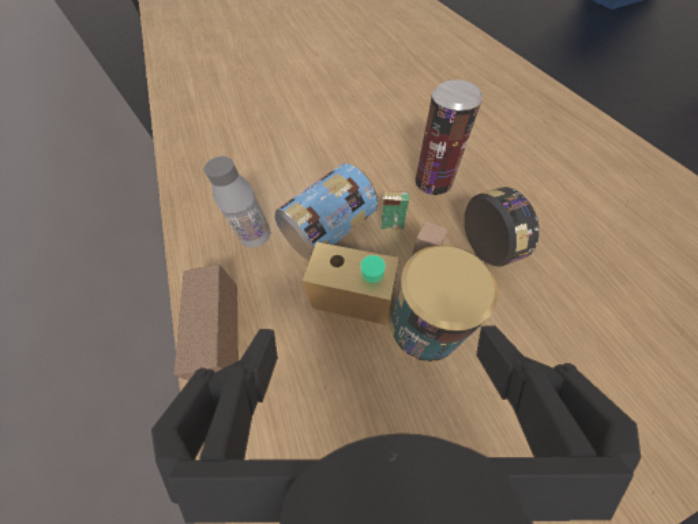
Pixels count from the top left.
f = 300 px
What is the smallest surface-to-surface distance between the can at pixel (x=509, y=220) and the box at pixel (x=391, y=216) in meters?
0.069 m.
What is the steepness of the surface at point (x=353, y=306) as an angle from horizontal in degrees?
90 deg.
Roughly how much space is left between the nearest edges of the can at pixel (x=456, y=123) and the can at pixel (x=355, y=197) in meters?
0.080 m.
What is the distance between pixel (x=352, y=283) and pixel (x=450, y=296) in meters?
0.091 m.
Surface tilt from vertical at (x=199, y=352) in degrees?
90 deg.
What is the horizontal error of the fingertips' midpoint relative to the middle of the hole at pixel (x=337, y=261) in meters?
0.108 m.
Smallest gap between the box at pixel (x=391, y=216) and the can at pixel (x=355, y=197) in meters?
0.007 m.
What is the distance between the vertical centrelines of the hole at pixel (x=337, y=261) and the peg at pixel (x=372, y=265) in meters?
0.036 m.
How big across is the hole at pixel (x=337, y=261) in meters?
0.015 m.
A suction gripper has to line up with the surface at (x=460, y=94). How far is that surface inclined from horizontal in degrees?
0 deg.
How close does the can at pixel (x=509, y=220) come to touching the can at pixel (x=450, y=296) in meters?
0.066 m.
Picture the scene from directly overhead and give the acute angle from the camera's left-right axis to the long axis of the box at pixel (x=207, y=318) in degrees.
78 deg.
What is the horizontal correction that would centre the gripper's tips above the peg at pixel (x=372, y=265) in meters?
0.091 m.
